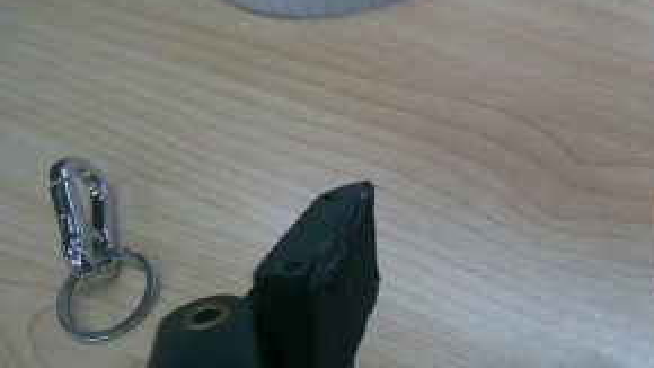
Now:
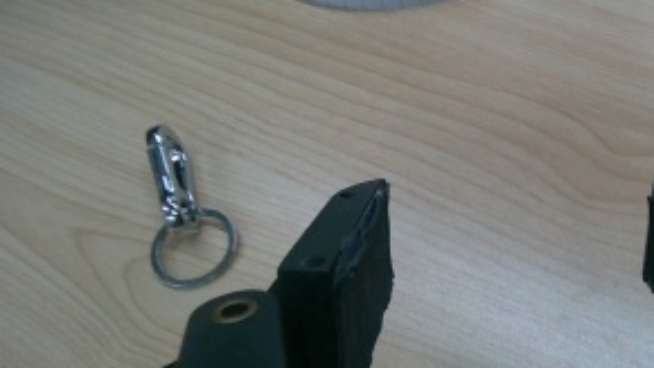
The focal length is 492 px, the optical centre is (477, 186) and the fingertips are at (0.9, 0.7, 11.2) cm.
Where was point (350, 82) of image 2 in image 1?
[293, 97]
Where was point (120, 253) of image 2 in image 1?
[28, 302]
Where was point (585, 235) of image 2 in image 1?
[546, 262]
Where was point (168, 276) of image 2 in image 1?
[76, 329]
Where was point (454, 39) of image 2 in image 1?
[407, 44]
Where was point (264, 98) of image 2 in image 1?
[199, 119]
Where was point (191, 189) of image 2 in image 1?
[110, 226]
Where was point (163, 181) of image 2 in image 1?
[67, 222]
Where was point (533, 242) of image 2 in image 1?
[488, 271]
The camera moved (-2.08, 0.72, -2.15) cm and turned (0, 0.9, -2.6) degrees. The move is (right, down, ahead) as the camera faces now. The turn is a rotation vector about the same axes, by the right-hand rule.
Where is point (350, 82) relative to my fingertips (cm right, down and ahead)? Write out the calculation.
In image 1: (293, 97)
Lens distortion: small
With the camera's turn undone = (293, 97) rotated by (0, -0.9, 2.6) degrees = (288, 88)
Shift in x = 288 − 350 = -62 px
Pixels from centre = 288 − 477 = -189 px
Depth = (focal length × move right − pixels from centre × move ahead) / shift = (492 × (-2.08) − (-189) × (-2.15)) / (-62) = (-1023.36 − 406.35) / (-62) = -1429.71 / (-62) = 23.1 cm
Right of the camera = (x − centre x) × depth / focal length = (350 − 477) × 23.1 / 492 = -6.0 cm
Down from the camera = (y − centre y) × depth / focal length = (82 − 186) × 23.1 / 492 = -4.9 cm
Offset = (right, down, depth) − fingertips = (-6.0, -4.9, 23.1) − (0.9, 0.7, 11.2) = (-6.9, -5.6, 11.9) cm
Between the fingers? no
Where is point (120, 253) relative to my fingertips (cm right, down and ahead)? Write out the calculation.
In image 1: (28, 302)
Lens distortion: small
With the camera's turn undone = (28, 302) rotated by (0, -0.9, 2.6) degrees = (9, 283)
Shift in x = 9 − 120 = -111 px
Pixels from centre = 9 − 477 = -468 px
Depth = (focal length × move right − pixels from centre × move ahead) / shift = (492 × (-2.08) − (-468) × (-2.15)) / (-111) = (-1023.36 − 1006.2) / (-111) = -2029.56 / (-111) = 18.3 cm
Right of the camera = (x − centre x) × depth / focal length = (120 − 477) × 18.3 / 492 = -13.3 cm
Down from the camera = (y − centre y) × depth / focal length = (253 − 186) × 18.3 / 492 = 2.5 cm
Offset = (right, down, depth) − fingertips = (-13.3, 2.5, 18.3) − (0.9, 0.7, 11.2) = (-14.2, 1.8, 7.1) cm
Between the fingers? no
